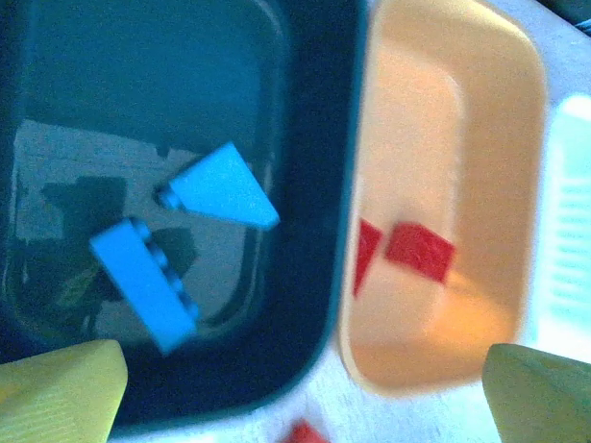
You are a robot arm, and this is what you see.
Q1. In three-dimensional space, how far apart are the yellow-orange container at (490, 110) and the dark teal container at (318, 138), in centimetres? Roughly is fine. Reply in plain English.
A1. The Euclidean distance from the yellow-orange container at (490, 110) to the dark teal container at (318, 138) measures 17 cm.

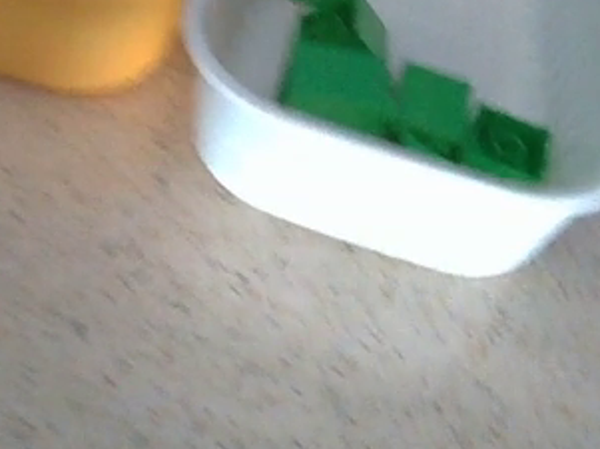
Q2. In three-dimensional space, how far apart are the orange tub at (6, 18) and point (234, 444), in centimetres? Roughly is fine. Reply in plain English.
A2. The Euclidean distance from the orange tub at (6, 18) to point (234, 444) measures 16 cm.

